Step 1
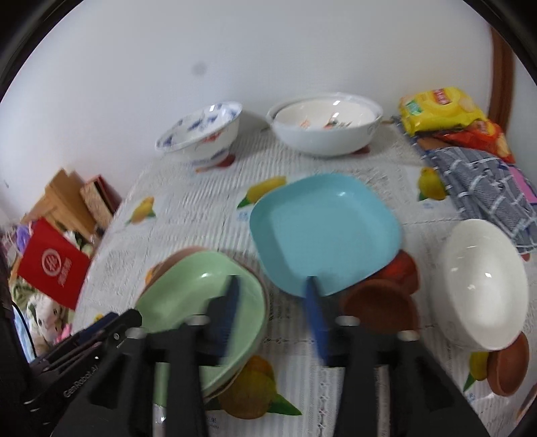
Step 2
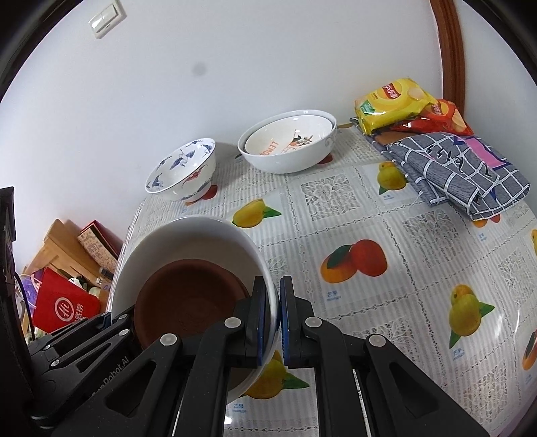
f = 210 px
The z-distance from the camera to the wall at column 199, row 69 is 33.0 centimetres.
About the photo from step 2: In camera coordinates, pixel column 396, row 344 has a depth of 16.1 centimetres.
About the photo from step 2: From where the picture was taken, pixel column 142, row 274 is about 13.2 centimetres away.
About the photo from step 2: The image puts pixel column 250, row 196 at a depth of 37.0 centimetres.
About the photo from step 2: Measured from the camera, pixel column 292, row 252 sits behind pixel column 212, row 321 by 15.6 centimetres.
